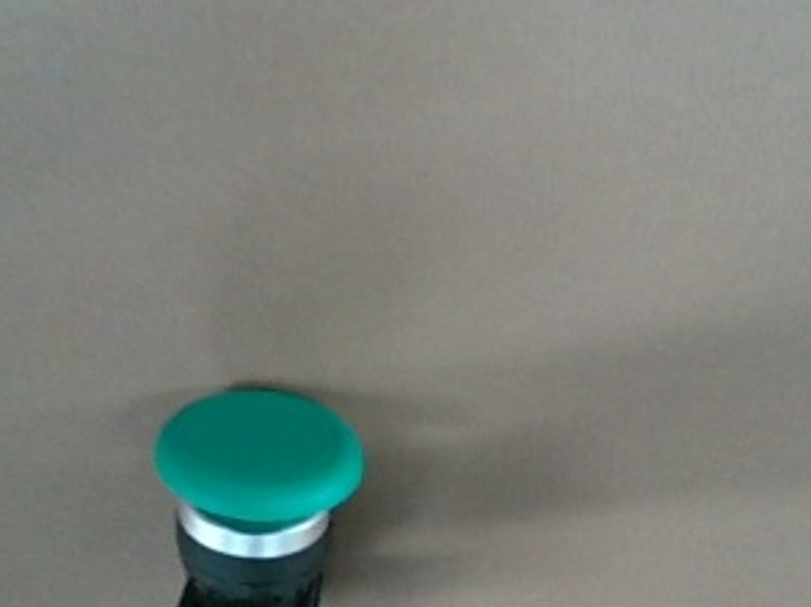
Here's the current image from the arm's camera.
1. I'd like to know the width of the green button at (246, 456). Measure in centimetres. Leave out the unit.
4
